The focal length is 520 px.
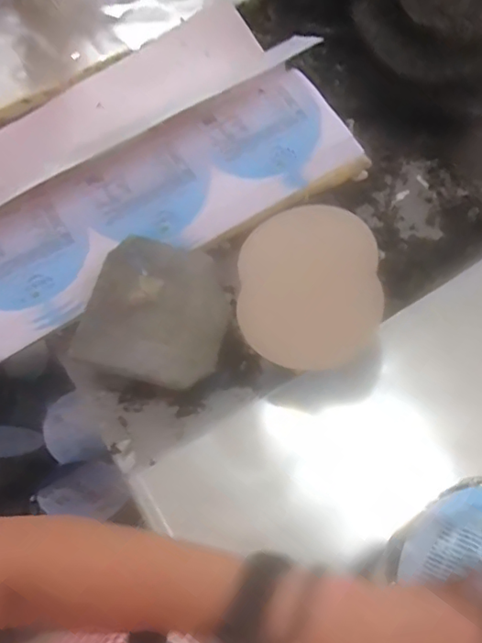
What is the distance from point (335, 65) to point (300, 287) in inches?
16.18

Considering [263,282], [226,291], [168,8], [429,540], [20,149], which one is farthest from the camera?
[168,8]

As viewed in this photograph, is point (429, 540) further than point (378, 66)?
No

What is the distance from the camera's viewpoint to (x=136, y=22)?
35.22 inches

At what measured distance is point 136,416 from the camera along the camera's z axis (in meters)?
0.570

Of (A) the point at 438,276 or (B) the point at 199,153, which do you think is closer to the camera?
(A) the point at 438,276

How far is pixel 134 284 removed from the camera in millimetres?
589

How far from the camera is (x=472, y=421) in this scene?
50.5 centimetres

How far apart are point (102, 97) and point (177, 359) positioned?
1.368 ft

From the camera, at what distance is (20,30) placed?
3.130 feet

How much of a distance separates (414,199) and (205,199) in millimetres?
251

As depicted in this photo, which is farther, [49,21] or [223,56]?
[49,21]

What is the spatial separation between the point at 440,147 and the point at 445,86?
0.220ft

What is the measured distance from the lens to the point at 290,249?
52.2 cm

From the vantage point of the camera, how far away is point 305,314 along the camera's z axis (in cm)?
51.6

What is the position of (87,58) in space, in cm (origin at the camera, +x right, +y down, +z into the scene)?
(-20.5, -35.8, 86.4)

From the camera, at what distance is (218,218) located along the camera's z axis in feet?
2.104

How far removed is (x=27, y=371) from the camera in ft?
3.761

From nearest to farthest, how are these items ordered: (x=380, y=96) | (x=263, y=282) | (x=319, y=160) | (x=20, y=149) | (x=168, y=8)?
1. (x=263, y=282)
2. (x=319, y=160)
3. (x=380, y=96)
4. (x=20, y=149)
5. (x=168, y=8)

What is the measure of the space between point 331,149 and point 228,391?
0.316 meters

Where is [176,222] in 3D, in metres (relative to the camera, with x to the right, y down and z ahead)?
(-0.067, -0.105, 0.647)

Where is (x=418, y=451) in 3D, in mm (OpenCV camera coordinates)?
(184, 136, 508)

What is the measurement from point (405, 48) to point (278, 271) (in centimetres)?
36.8
